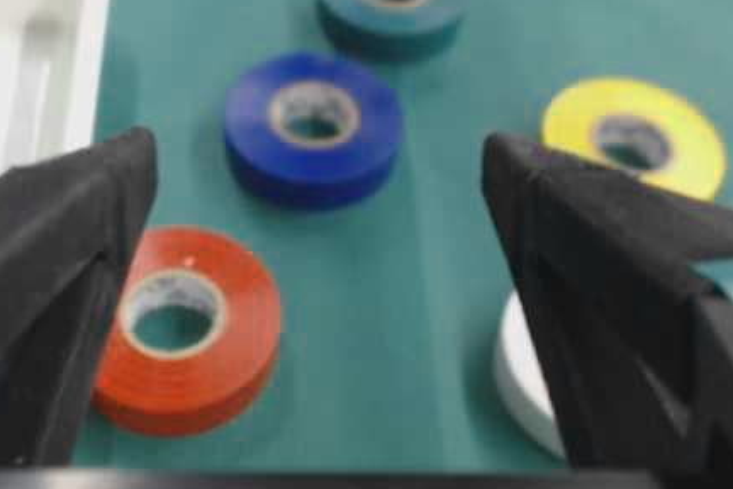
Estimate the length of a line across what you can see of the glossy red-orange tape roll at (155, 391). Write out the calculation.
Physical span ≈ 7.4 cm
Edges: (166, 435), (226, 237)
Span in pixels = √((226 - 166)² + (435 - 237)²) = 207 px
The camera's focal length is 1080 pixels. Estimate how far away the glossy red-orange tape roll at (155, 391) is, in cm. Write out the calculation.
Distance = focal length · physical span / span in pixels = 1080 · 7.4 / 207 = 38.6 cm
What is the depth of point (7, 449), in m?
0.125
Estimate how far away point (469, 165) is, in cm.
45.9
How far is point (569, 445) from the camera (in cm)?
13.0
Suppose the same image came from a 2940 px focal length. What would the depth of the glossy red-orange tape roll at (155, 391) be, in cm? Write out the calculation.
Distance = focal length · physical span / span in pixels = 2940 · 7.4 / 207 = 105.1 cm
